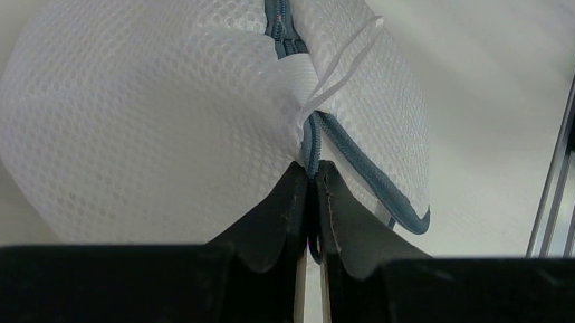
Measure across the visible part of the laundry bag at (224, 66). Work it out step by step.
True span ≈ 16.5 cm
Endpoints: (5, 75), (404, 59)
Apparent span = √((404 - 5)² + (75 - 59)²) = 399 px
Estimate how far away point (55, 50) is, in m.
0.174
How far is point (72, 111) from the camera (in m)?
0.165
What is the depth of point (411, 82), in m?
0.190
